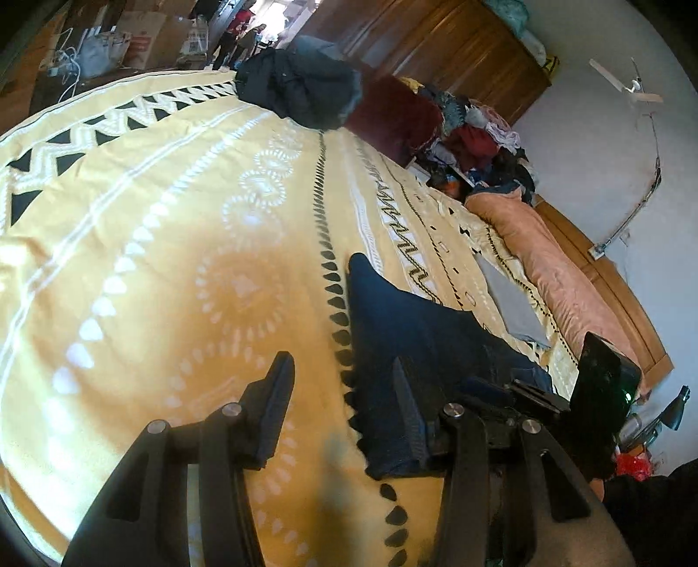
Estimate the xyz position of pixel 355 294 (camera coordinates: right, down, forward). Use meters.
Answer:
(0.009, 0.001, 0.287)

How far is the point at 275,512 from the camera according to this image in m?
0.11

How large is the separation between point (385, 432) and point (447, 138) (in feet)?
6.40

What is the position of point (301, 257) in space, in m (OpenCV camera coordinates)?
(-0.050, -0.038, 0.287)

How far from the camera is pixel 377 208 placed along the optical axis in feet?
1.89

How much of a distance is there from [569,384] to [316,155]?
106.3cm

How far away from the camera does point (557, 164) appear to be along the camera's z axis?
144.7cm

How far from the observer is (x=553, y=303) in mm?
929

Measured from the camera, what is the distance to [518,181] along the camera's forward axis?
1.50 meters

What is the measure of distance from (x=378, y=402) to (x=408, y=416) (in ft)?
0.41

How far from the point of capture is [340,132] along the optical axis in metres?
1.04

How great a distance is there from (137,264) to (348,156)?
2.528 feet

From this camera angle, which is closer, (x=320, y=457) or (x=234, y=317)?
(x=320, y=457)

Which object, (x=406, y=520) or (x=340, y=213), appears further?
(x=340, y=213)

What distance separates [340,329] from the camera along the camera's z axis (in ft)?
0.81

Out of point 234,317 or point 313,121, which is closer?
point 234,317

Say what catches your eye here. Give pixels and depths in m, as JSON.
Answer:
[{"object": "yellow patterned bedspread", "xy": [175, 218], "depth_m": 0.206}, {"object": "folded grey cloth", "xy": [511, 301], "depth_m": 0.775}, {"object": "pink blanket", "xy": [559, 262], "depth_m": 1.016}, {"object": "maroon cushion", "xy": [393, 114], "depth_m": 1.427}]

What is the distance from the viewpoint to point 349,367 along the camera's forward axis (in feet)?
0.73
